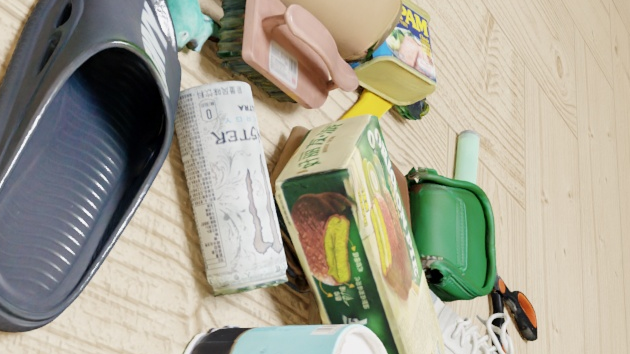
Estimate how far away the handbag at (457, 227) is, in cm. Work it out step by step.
Edge pixels: (434, 170), (447, 301)
Real span: about 13.8 cm
Span in the image = sqrt((447 - 434)^2 + (301 - 170)^2) = 132 px
Focal length: about 920 px
Distance from the camera = focal length * real span / span in the image = 920 * 13.8 / 132 = 96.2 cm
